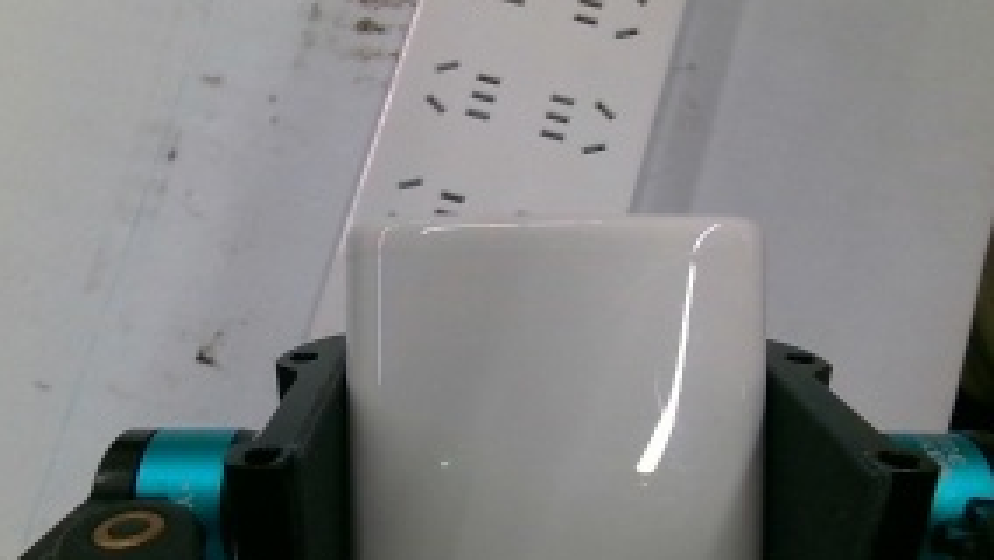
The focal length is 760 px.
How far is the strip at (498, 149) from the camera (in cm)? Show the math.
Physical size: about 8.6 cm
Opposite edges: (384, 111), (636, 195)
Apparent size = sqrt((636 - 384)^2 + (195 - 111)^2) = 266 px
Depth = focal length * physical size / apparent size = 760 * 8.6 / 266 = 24.6 cm
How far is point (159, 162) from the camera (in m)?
0.274
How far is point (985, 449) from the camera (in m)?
0.083
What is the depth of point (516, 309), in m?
0.091
